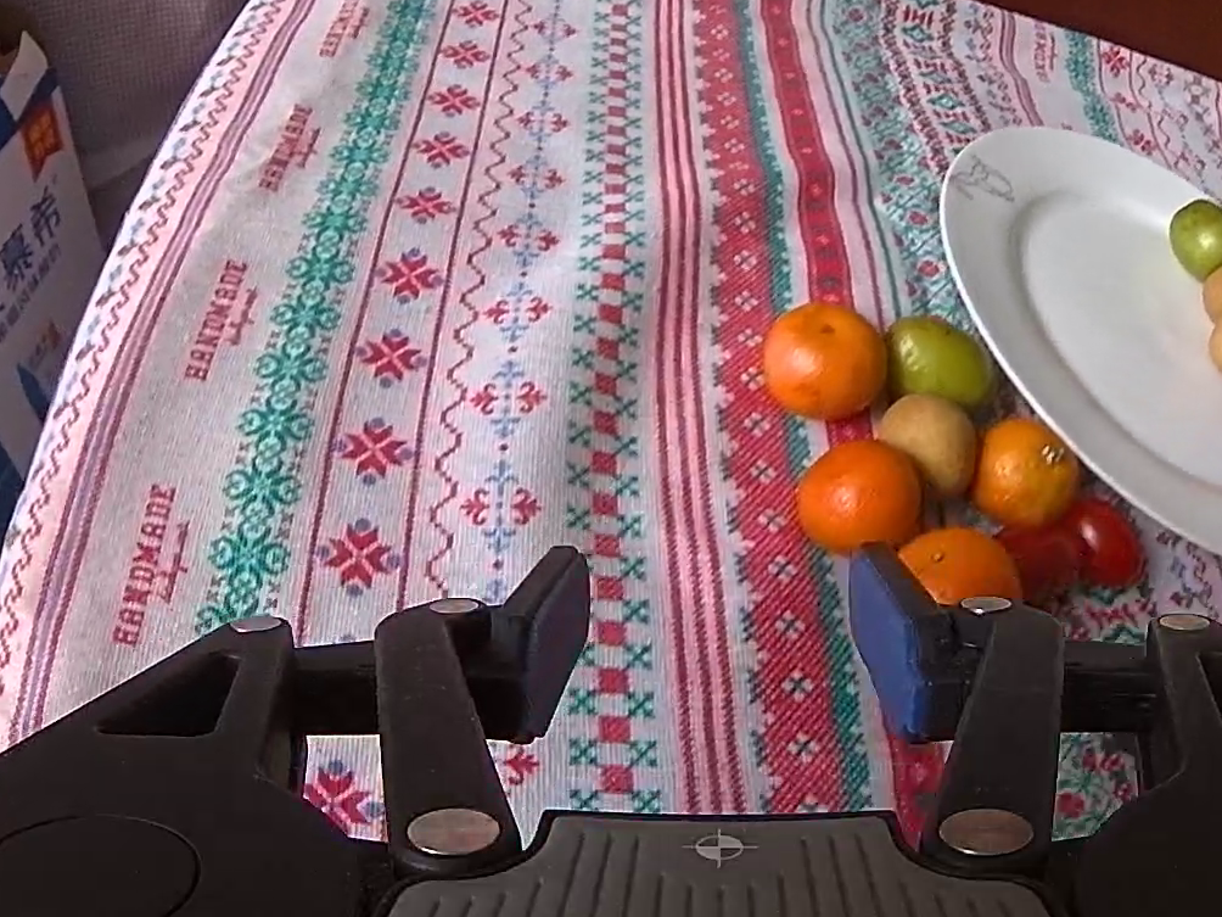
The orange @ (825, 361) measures 3.3 cm across.
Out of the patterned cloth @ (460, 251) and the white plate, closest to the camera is the patterned cloth.
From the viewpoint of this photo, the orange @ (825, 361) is 23.4 cm away.
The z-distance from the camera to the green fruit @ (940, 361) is 24.4 cm.
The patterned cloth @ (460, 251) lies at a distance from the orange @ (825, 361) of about 10.8 cm.
